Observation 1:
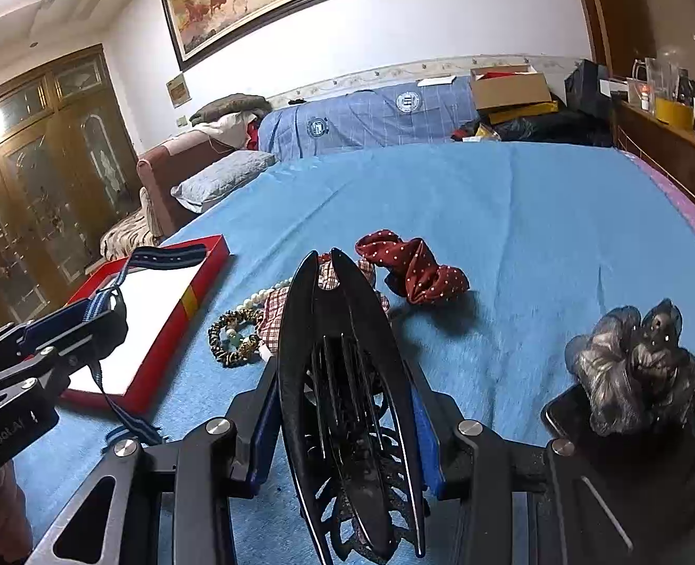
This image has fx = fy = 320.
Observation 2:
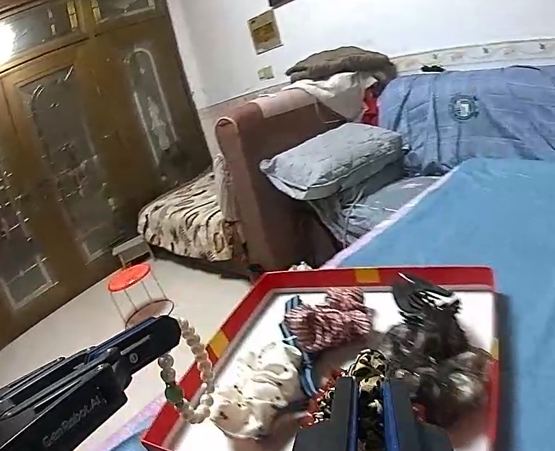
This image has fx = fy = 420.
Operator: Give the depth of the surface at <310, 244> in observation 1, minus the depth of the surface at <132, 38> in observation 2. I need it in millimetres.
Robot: -3319 millimeters
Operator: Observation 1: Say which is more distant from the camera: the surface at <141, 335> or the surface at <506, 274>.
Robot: the surface at <141, 335>
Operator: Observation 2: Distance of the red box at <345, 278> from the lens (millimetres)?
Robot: ~459 millimeters
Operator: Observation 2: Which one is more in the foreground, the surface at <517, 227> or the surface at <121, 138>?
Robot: the surface at <517, 227>
